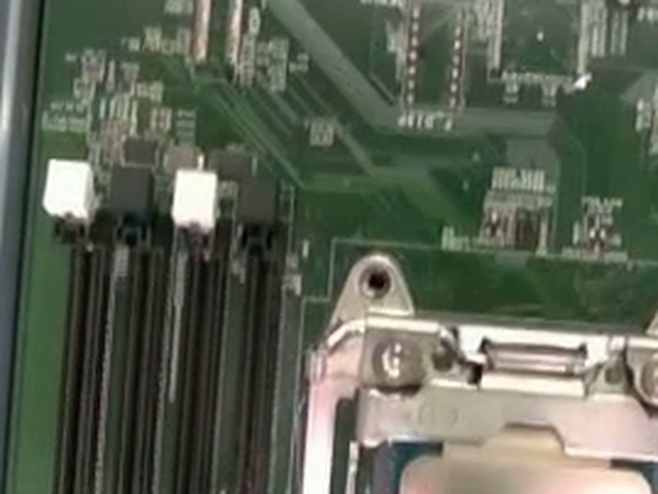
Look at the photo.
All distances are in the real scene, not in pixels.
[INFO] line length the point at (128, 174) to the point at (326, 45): 0.04 meters
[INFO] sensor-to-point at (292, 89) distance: 0.17 meters
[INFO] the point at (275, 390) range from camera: 0.17 meters
